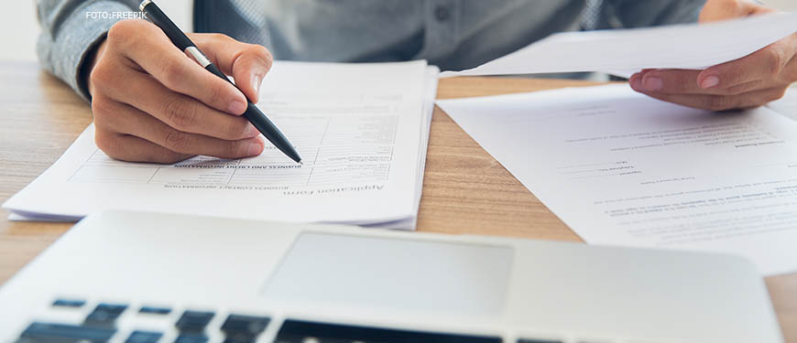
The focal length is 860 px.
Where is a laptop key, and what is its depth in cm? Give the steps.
Position in the image: (245, 324)
Edges: (222, 325), (267, 324)
Size in pixels = √((267 − 222)² + (325 − 324)²) = 45 px
Actual size ≈ 1.9 cm
Distance = focal length × actual size ÷ size in pixels = 860 × 1.9 ÷ 45 = 36.3 cm
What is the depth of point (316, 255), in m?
0.402
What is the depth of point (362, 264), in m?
0.394
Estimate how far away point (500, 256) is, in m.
0.403
